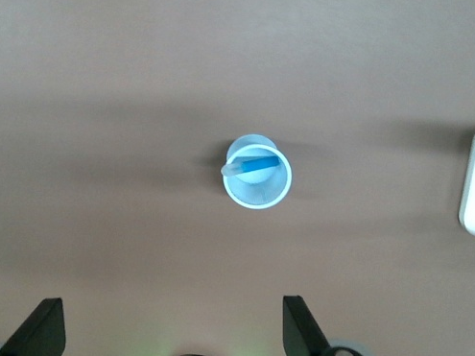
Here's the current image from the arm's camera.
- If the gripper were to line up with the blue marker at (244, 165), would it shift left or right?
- right
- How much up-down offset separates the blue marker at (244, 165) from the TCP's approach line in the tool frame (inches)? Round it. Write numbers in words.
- one inch up
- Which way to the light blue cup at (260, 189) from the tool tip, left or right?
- right
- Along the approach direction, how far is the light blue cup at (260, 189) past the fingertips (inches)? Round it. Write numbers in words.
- fifteen inches
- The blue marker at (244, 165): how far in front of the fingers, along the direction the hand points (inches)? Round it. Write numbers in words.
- fourteen inches
